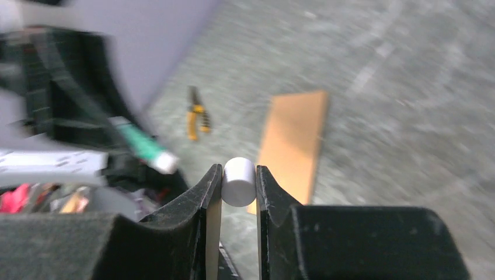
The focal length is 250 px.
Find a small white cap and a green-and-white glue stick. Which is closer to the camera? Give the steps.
Small white cap: at (239, 171), depth ≈ 13.5 cm
Green-and-white glue stick: at (150, 151), depth ≈ 23.2 cm
Compare the depths: 13.5 < 23.2
Closer to the camera: small white cap
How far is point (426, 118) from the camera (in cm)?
32.3
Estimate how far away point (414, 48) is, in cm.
36.0
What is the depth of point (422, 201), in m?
0.299
